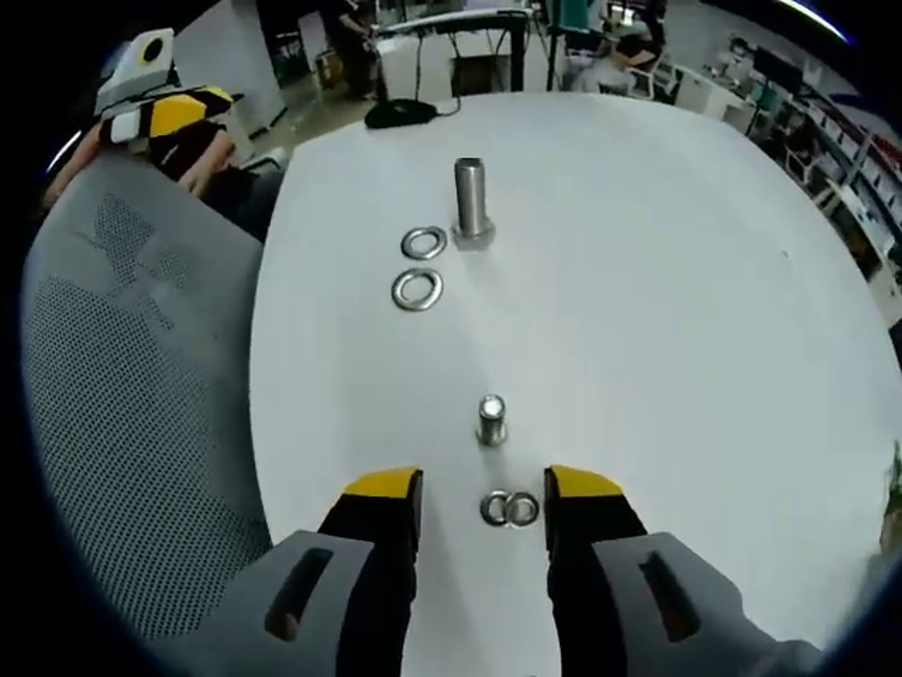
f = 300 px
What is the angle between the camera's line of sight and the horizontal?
roughly 62 deg

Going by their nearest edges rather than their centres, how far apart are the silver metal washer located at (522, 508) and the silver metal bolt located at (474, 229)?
roughly 0.16 metres

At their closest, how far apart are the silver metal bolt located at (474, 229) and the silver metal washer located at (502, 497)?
roughly 0.16 metres

